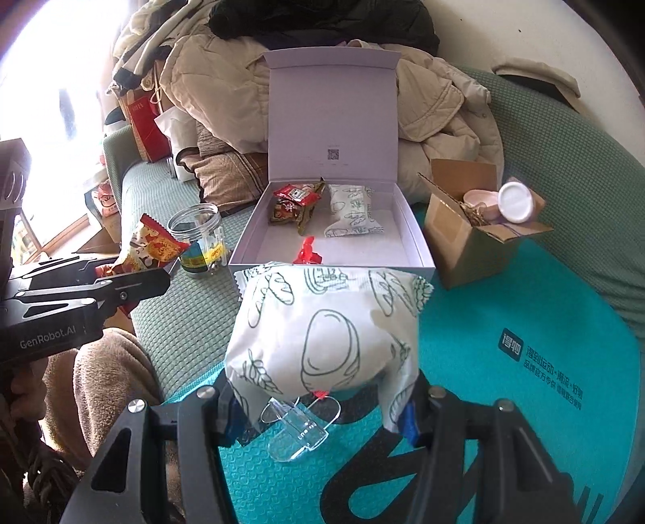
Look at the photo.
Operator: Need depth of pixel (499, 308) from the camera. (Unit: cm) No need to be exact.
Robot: 28 cm
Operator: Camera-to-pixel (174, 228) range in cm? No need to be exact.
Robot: 30 cm
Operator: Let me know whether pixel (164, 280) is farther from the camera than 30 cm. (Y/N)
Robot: N
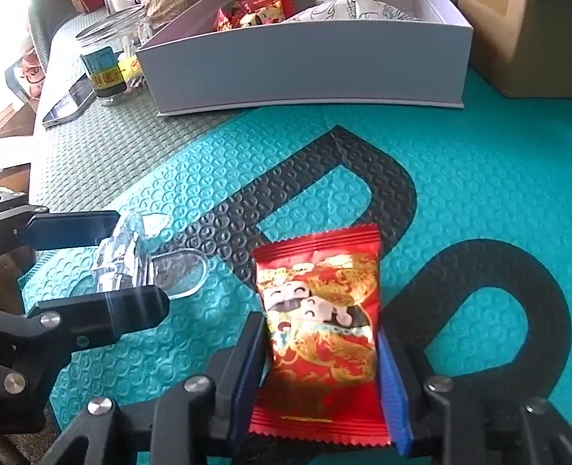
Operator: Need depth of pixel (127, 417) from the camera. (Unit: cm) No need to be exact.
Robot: 7 cm
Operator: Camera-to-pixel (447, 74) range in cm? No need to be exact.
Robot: 17 cm
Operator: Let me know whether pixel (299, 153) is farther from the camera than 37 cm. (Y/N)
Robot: N
